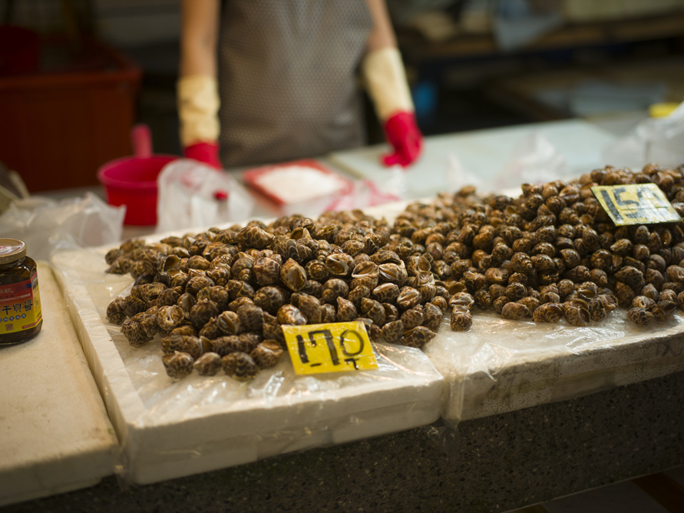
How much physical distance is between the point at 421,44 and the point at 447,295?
3.10m

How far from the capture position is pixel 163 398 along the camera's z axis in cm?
105

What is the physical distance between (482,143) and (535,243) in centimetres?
151

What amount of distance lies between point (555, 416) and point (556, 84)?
3.21 meters

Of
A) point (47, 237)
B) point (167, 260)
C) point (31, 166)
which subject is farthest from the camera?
point (31, 166)

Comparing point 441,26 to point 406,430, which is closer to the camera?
point 406,430

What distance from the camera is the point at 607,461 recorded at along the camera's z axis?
139 centimetres

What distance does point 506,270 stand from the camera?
4.43 ft

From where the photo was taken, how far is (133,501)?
1068 millimetres

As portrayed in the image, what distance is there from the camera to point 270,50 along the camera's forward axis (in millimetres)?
2680

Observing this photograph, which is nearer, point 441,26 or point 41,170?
point 41,170

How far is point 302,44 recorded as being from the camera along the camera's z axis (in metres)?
2.73

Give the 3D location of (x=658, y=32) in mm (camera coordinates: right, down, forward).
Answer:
(2041, -1444, 4128)

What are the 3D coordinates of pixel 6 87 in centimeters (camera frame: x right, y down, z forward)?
(-157, -79, 304)

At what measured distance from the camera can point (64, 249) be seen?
1.67 metres

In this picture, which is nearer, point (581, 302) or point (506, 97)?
point (581, 302)

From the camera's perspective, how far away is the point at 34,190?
3.32m

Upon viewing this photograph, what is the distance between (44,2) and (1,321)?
3.38 meters

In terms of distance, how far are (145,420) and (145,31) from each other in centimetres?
391

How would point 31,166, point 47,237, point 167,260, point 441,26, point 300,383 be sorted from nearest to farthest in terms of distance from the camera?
1. point 300,383
2. point 167,260
3. point 47,237
4. point 31,166
5. point 441,26

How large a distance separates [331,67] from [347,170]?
57cm

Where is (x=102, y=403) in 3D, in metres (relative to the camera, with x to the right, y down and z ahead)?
(-0.41, 0.25, 1.11)

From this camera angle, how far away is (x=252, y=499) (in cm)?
113
